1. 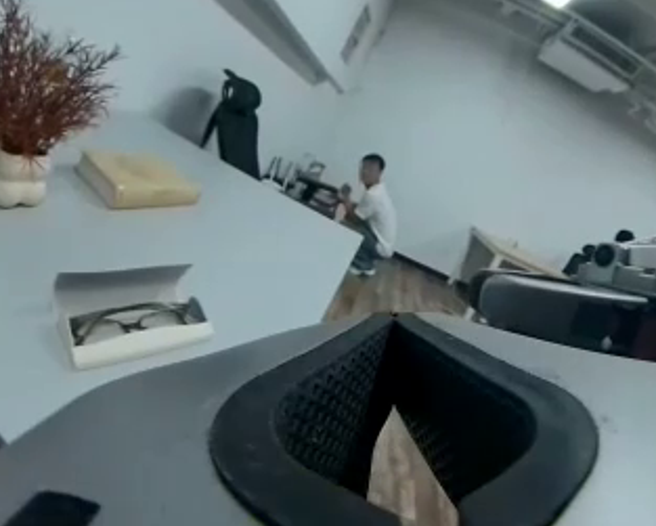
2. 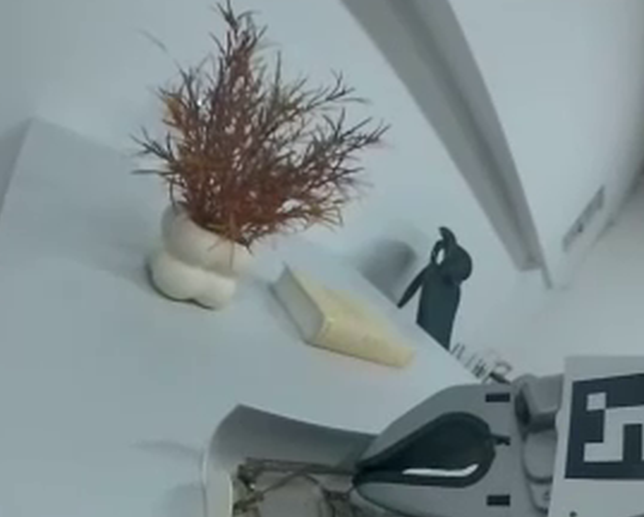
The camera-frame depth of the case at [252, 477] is 0.20 m.
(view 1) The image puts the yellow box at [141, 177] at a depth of 0.59 m.
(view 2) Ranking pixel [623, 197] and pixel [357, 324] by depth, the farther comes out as pixel [623, 197].
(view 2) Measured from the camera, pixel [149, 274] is 0.40 m away.
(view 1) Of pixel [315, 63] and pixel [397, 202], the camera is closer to pixel [315, 63].
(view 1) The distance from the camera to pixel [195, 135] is 1.61 m.
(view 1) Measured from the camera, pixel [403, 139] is 3.27 m away.
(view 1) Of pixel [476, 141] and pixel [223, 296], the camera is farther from pixel [476, 141].
